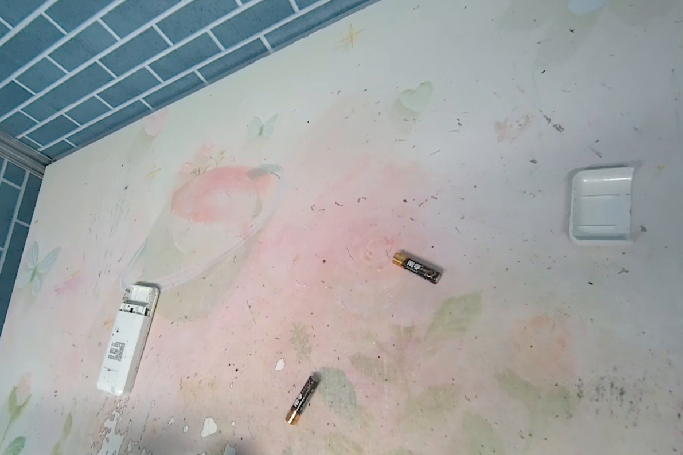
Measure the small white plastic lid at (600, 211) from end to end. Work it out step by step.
Actual size: about 5.4 cm
Edge pixels: (599, 244), (602, 168)
Size in pixels = sqrt((602 - 599)^2 + (244 - 168)^2) = 76 px
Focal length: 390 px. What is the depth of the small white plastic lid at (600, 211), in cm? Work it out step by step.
Depth = focal length * actual size / size in pixels = 390 * 5.4 / 76 = 27.7 cm
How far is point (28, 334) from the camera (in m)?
0.626
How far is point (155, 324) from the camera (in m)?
0.489
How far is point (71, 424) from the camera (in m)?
0.510
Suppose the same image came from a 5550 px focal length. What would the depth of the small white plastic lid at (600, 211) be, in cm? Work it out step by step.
Depth = focal length * actual size / size in pixels = 5550 * 5.4 / 76 = 394.3 cm
